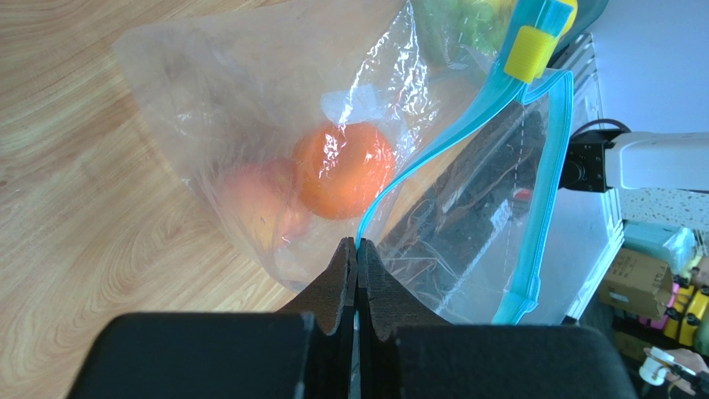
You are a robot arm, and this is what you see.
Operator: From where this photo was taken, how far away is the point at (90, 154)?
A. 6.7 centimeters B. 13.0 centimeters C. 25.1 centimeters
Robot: C. 25.1 centimeters
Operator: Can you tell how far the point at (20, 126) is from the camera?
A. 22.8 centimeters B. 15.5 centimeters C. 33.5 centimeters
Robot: A. 22.8 centimeters
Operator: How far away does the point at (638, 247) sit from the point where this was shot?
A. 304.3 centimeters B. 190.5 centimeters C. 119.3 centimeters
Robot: A. 304.3 centimeters
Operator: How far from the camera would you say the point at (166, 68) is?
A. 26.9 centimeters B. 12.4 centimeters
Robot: A. 26.9 centimeters
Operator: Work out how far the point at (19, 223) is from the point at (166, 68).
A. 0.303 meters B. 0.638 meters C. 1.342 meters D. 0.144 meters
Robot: D. 0.144 meters
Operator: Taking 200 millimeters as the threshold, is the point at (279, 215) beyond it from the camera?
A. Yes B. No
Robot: A. Yes
